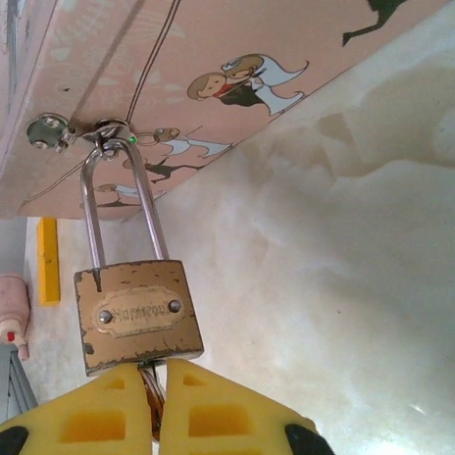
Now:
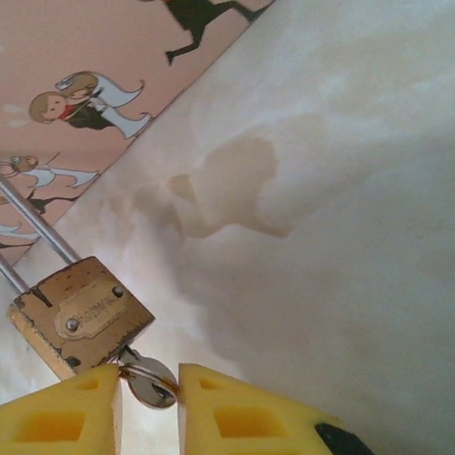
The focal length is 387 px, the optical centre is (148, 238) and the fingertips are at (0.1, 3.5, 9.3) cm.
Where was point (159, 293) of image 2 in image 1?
[298, 235]
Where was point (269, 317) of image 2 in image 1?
[441, 251]
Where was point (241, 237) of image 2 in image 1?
[409, 173]
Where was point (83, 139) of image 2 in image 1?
[229, 115]
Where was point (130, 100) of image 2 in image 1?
[289, 79]
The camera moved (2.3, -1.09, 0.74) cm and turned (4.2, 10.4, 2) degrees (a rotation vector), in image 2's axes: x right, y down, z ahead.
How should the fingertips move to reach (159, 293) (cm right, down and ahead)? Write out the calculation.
Match in image 1: (298, 235)
Lens distortion: small
Corrected for the turn = (298, 235) rotated by (-4.2, -10.4, -2) degrees = (222, 259)
Parallax in x = 222 - 159 = 63 px
Pixels from centre = 222 - 148 = 74 px
Depth = (focal length · move right - pixels from centre · move ahead) / parallax = (387 · 2.3 - 74 · 0.74) / 63 = (890.1 - 54.76) / 63 = 835.34 / 63 = 13.3 cm
Right of the camera = (x - centre x) · depth / focal length = (159 - 148) · 13.3 / 387 = 0.4 cm
Down from the camera = (y - centre y) · depth / focal length = (293 - 238) · 13.3 / 387 = 1.9 cm
Offset = (right, down, depth) - fingertips = (0.4, 1.9, 13.3) - (0.1, 3.5, 9.3) = (0.3, -1.6, 4.0) cm
Would closing now pinch that exact spot? no
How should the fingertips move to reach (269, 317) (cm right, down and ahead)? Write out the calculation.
Match in image 1: (441, 251)
Lens distortion: small
Corrected for the turn = (441, 251) rotated by (-4.2, -10.4, -2) degrees = (344, 269)
Parallax in x = 344 - 269 = 75 px
Pixels from centre = 344 - 148 = 196 px
Depth = (focal length · move right - pixels from centre · move ahead) / parallax = (387 · 2.3 - 196 · 0.74) / 75 = (890.1 - 145.04) / 75 = 745.06 / 75 = 9.9 cm
Right of the camera = (x - centre x) · depth / focal length = (269 - 148) · 9.9 / 387 = 3.1 cm
Down from the camera = (y - centre y) · depth / focal length = (317 - 238) · 9.9 / 387 = 2.0 cm
Offset = (right, down, depth) - fingertips = (3.1, 2.0, 9.9) - (0.1, 3.5, 9.3) = (3.0, -1.5, 0.6) cm
Would closing now pinch that exact spot? maybe
